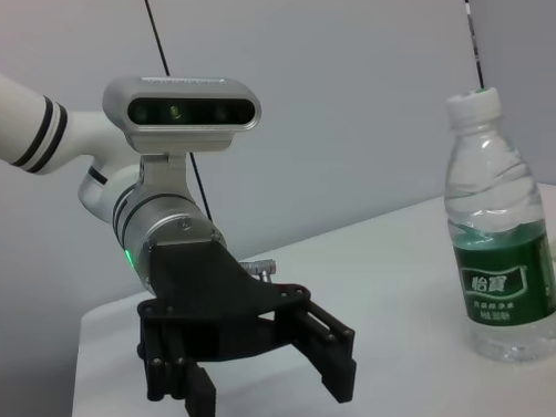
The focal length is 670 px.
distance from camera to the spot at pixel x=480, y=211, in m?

0.428 metres

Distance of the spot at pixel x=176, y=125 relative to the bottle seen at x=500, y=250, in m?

0.215 metres

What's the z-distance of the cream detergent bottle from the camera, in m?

no cream detergent bottle in view

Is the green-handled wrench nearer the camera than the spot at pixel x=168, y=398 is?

not in this picture

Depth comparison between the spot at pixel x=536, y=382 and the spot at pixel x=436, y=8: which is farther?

the spot at pixel x=436, y=8

